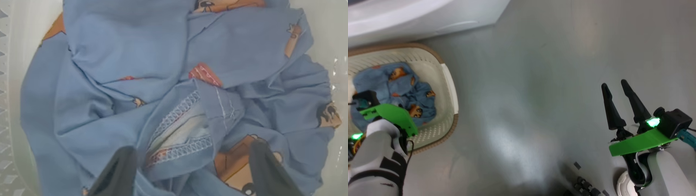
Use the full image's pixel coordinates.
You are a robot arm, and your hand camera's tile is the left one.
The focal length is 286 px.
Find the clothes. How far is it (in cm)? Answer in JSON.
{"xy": [131, 25], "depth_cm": 14.4}
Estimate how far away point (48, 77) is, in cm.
15.3
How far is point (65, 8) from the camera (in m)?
0.150
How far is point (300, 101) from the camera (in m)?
0.158
